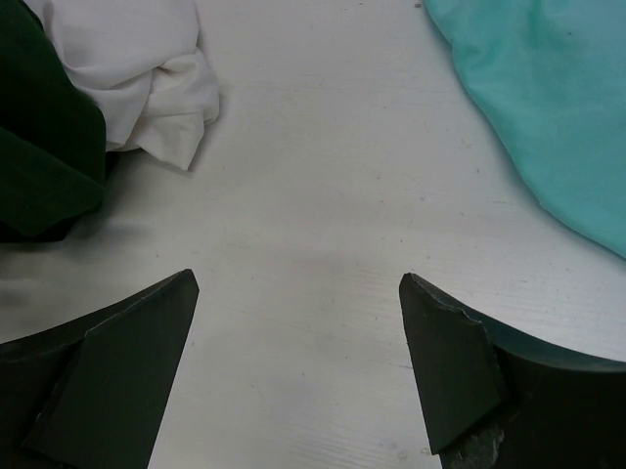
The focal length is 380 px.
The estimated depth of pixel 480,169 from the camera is 29.8 cm.
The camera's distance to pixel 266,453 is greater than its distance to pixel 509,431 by 20.3 cm.
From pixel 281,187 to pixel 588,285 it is 24.1 cm.
